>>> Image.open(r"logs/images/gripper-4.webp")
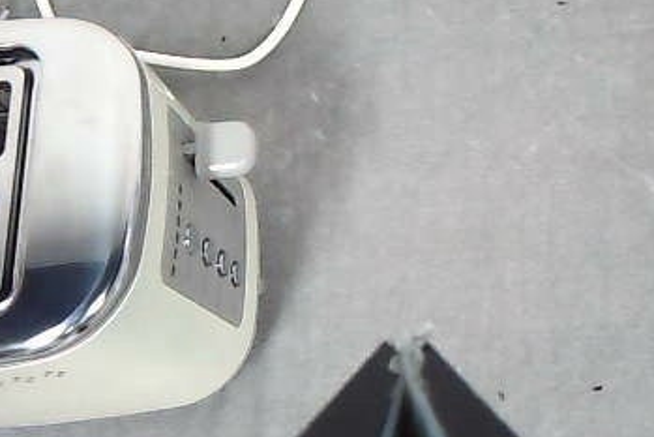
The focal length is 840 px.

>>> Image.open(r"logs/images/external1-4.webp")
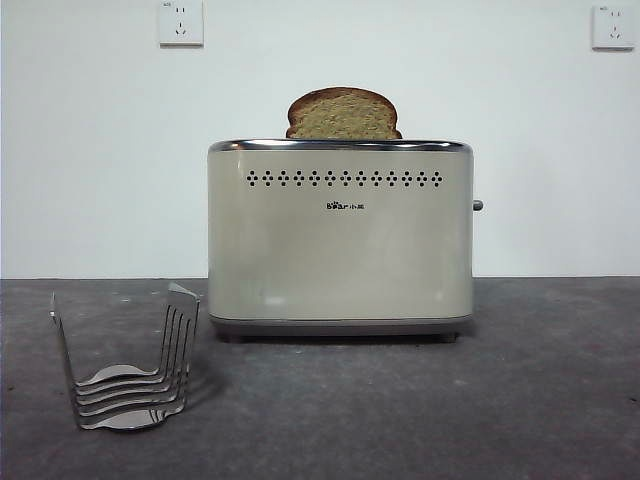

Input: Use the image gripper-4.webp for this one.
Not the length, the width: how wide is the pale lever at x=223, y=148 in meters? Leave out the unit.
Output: 0.032
